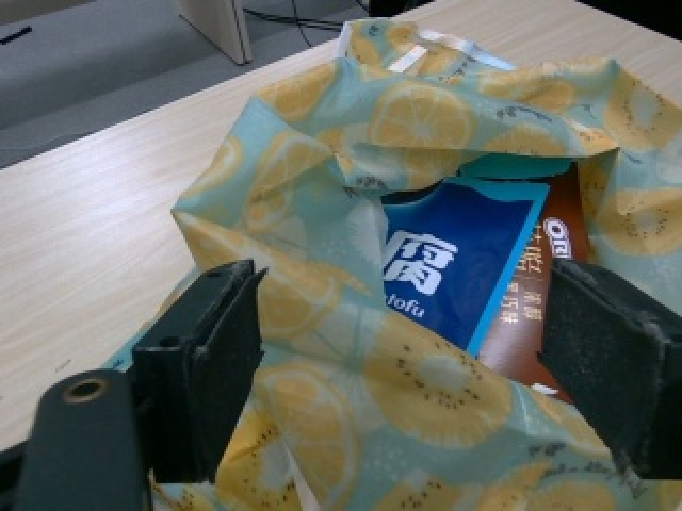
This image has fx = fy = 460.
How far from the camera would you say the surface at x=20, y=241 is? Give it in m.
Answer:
0.330m
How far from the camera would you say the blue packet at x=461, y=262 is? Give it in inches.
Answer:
9.0in
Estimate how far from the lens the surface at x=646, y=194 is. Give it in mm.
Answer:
224mm
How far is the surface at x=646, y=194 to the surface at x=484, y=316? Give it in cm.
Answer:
10.6cm
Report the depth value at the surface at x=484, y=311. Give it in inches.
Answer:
8.4in
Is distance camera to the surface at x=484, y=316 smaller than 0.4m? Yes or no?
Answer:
Yes
